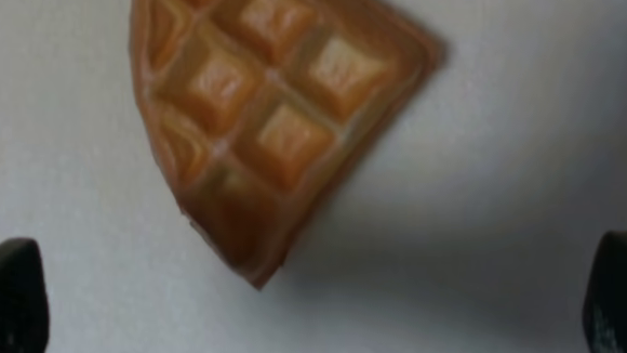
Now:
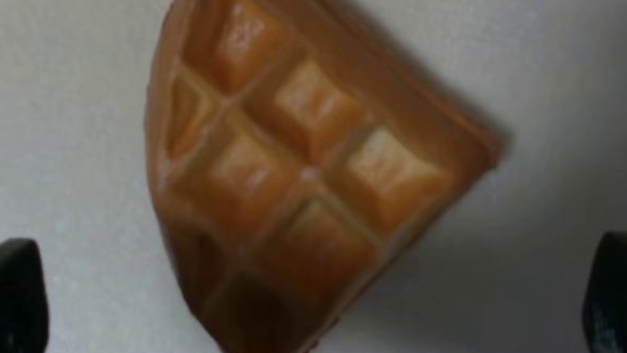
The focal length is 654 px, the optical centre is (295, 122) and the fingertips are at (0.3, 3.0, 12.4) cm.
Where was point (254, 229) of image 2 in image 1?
[229, 127]
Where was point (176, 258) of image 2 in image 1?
[160, 151]
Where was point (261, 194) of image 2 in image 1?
[234, 101]
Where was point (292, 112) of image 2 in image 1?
[257, 30]
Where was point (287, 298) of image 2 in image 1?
[264, 187]
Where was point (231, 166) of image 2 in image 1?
[208, 79]
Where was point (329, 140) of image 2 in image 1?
[288, 45]
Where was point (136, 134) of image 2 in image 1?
[123, 58]
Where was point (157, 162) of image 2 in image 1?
[141, 72]
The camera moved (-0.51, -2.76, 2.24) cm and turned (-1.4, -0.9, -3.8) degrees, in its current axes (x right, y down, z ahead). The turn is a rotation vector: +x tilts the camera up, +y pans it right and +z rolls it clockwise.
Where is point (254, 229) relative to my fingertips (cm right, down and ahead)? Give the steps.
Same point in image 1: (229, 127)
Lens distortion: small
With the camera's turn undone = (229, 127) rotated by (1.4, 0.9, 3.8) degrees = (240, 107)
Shift in y = 107 − 229 = -122 px
Pixels from centre = 107 − 122 = -15 px
Depth = (focal length × move down − pixels from centre × move ahead) / shift = (654 × (-2.76) − (-15) × 2.24) / (-122) = (-1805.04 − (-33.6)) / (-122) = -1771.44 / (-122) = 14.5 cm
Right of the camera = (x − centre x) × depth / focal length = (254 − 295) × 14.5 / 654 = -0.9 cm
Down from the camera = (y − centre y) × depth / focal length = (229 − 122) × 14.5 / 654 = 2.4 cm
Offset = (right, down, depth) − fingertips = (-0.9, 2.4, 14.5) − (0.3, 3.0, 12.4) = (-1.2, -0.6, 2.1) cm
Between the fingers? no
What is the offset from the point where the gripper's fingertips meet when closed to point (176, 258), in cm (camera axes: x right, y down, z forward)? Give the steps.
Same point in image 1: (160, 151)
Lens distortion: small
With the camera's turn undone = (160, 151) rotated by (1.4, 0.9, 3.8) degrees = (170, 126)
Shift in y = 126 − 258 = -132 px
Pixels from centre = 126 − 122 = 4 px
Depth = (focal length × move down − pixels from centre × move ahead) / shift = (654 × (-2.76) − 4 × 2.24) / (-132) = (-1805.04 − 8.96) / (-132) = -1814 / (-132) = 13.7 cm
Right of the camera = (x − centre x) × depth / focal length = (176 − 295) × 13.7 / 654 = -2.5 cm
Down from the camera = (y − centre y) × depth / focal length = (258 − 122) × 13.7 / 654 = 2.8 cm
Offset = (right, down, depth) − fingertips = (-2.5, 2.8, 13.7) − (0.3, 3.0, 12.4) = (-2.8, -0.2, 1.3) cm
Between the fingers? maybe
